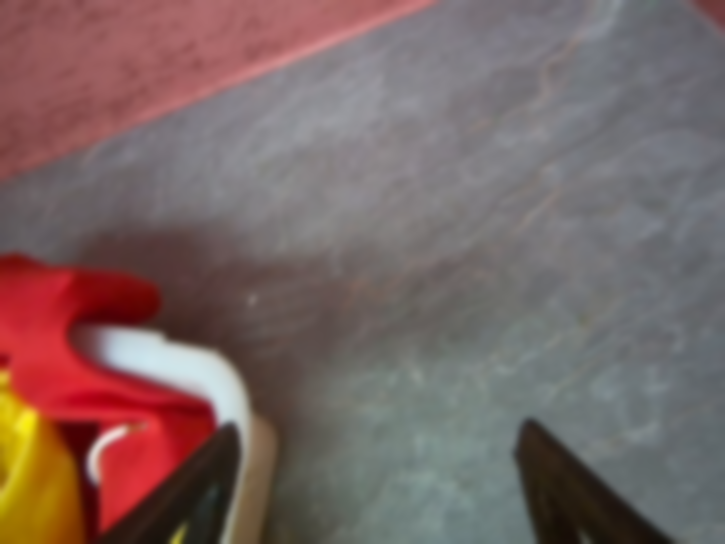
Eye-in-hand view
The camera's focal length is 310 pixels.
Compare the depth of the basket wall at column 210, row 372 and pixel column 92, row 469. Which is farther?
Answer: Pixel column 92, row 469
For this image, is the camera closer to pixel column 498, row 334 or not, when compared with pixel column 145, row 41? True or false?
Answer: True
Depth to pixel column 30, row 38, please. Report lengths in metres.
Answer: Approx. 0.342 m
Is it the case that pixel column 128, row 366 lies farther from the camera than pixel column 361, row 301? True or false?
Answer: False
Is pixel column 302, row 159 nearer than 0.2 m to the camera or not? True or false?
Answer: False
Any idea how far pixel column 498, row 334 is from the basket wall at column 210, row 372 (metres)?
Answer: Approx. 0.180 m
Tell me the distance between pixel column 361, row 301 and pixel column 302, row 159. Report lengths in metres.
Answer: Approx. 0.161 m
